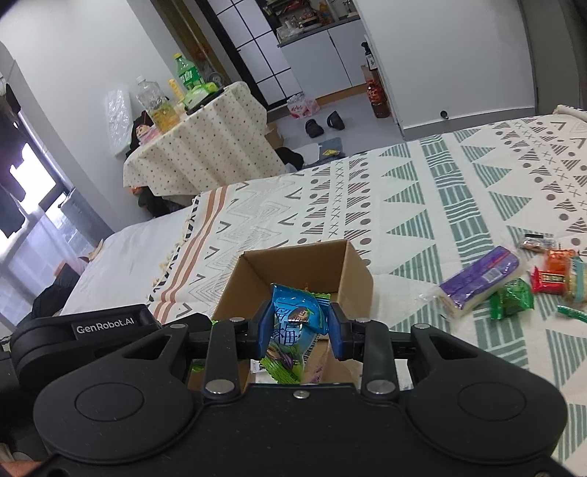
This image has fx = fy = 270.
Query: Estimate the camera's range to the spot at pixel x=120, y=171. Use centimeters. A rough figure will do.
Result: 142cm
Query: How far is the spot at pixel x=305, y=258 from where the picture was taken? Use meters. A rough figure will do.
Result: 0.32m
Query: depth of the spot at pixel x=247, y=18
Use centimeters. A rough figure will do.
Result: 227cm
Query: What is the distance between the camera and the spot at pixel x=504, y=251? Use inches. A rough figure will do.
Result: 10in
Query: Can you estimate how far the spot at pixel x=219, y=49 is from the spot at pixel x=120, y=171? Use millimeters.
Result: 2169mm
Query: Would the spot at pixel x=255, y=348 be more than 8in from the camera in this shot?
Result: nope
